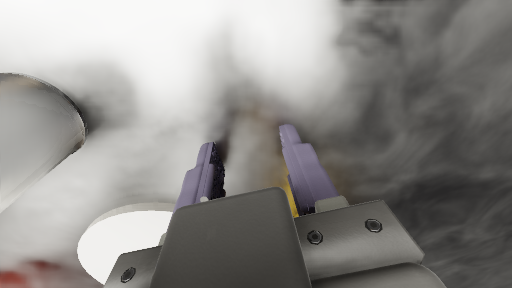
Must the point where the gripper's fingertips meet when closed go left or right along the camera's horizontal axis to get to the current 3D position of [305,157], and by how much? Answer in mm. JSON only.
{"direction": "right", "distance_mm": 31}

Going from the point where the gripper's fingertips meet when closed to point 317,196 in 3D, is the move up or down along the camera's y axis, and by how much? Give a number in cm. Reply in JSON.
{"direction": "down", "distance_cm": 1.8}

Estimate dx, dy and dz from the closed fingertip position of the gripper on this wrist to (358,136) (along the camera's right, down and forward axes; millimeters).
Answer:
(82, -9, 1)

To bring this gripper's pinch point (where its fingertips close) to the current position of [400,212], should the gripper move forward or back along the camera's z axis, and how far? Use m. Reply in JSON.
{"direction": "forward", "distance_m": 0.052}

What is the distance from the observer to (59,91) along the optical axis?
0.125m

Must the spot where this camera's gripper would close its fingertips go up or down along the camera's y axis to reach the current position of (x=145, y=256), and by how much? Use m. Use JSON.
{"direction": "down", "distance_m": 0.035}

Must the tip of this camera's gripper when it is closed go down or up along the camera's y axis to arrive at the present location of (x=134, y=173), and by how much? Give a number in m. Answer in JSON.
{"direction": "down", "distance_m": 0.019}

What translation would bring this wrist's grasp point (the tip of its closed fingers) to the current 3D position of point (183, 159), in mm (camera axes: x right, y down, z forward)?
(-51, 8, 1)

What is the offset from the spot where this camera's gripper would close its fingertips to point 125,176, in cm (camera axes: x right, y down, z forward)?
(-9.8, 2.2, 0.5)

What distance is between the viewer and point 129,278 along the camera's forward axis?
6.6 centimetres

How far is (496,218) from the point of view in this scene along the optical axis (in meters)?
0.228

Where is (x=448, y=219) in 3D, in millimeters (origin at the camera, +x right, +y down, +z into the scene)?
(205, 80, 222)

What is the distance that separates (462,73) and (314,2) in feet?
0.370

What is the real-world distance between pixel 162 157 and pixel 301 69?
0.116m

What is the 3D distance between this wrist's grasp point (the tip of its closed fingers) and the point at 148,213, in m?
0.102

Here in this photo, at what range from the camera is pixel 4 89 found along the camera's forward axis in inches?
4.12

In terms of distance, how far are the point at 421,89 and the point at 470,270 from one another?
12.35 inches

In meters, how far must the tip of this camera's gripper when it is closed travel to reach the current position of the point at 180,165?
0.056

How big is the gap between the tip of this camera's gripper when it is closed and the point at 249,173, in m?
0.024

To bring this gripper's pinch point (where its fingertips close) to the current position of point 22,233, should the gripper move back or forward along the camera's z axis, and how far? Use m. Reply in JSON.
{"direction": "forward", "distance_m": 0.030}
